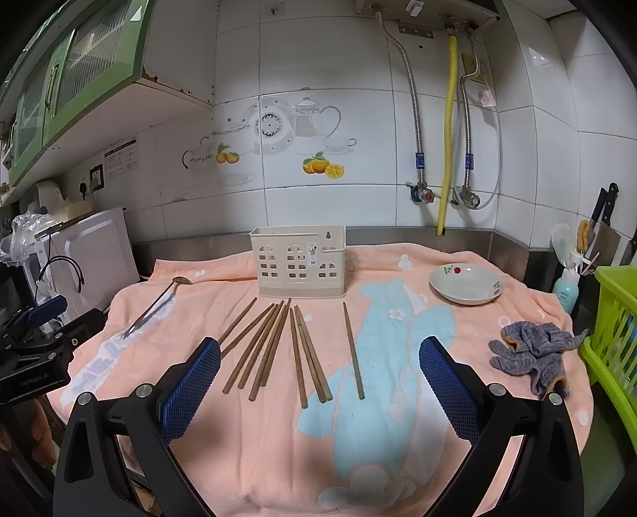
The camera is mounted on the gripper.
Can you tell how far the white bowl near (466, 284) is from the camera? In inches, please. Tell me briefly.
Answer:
Maybe 19.9 inches.
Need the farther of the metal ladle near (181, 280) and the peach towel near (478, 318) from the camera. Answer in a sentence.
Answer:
The more distant is the metal ladle.
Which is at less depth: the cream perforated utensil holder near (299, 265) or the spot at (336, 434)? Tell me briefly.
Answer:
The spot at (336, 434), it seems.
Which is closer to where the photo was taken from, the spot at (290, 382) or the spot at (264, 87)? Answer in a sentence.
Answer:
That's the spot at (290, 382).
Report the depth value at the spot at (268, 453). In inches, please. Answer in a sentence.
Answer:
I'd say 8.2 inches.
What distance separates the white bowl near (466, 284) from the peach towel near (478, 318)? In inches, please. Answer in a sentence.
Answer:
The distance is about 5.3 inches.
